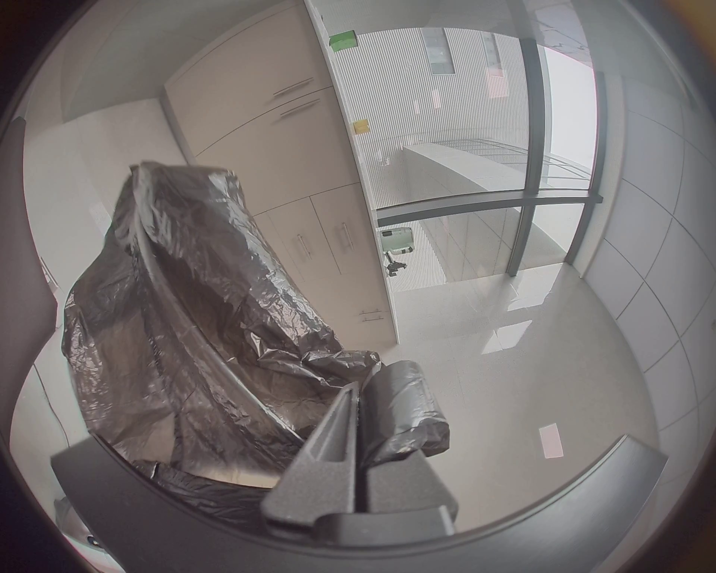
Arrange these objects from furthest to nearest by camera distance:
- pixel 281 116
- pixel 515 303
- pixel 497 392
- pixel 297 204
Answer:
1. pixel 515 303
2. pixel 497 392
3. pixel 297 204
4. pixel 281 116

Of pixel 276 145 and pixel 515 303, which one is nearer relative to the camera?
pixel 276 145

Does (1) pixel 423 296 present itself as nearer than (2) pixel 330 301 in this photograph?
No

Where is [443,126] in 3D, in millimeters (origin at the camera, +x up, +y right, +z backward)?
(1012, 545, -933)

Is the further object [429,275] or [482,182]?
[429,275]

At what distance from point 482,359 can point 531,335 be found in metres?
0.50

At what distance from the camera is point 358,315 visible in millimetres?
1288

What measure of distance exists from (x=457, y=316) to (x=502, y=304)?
46.0 cm

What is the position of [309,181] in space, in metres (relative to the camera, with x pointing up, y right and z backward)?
(0.426, -0.194, -0.711)

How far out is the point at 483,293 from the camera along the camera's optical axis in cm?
162.9

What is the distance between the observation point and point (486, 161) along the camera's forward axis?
105.8cm

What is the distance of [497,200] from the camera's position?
43.04 inches

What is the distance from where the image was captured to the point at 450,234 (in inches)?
59.22

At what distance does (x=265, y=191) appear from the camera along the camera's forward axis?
0.73 m

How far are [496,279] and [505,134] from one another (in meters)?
1.33

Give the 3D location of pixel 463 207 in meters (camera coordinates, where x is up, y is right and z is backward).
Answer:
(0.542, 0.725, -1.160)

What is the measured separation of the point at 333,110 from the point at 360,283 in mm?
826

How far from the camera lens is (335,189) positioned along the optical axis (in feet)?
2.40

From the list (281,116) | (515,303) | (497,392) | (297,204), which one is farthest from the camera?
(515,303)

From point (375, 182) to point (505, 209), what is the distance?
1.09m

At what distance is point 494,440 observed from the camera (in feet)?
2.66

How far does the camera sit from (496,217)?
1.34 meters

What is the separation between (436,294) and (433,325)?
376 millimetres
